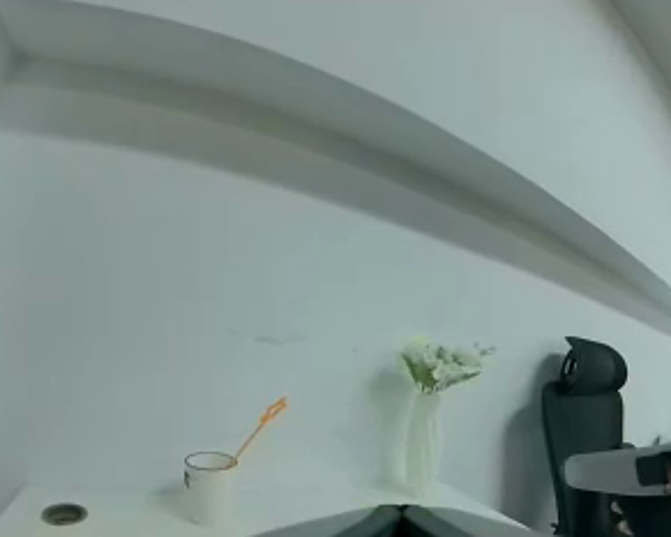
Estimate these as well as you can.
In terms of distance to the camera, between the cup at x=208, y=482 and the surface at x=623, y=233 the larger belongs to the surface at x=623, y=233.
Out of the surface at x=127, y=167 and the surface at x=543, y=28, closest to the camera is the surface at x=127, y=167.
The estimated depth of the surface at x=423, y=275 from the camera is 30 inches.
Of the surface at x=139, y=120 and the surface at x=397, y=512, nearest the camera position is the surface at x=397, y=512.
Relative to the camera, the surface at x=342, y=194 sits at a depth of 28 inches.
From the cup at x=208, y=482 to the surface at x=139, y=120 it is 24 inches.
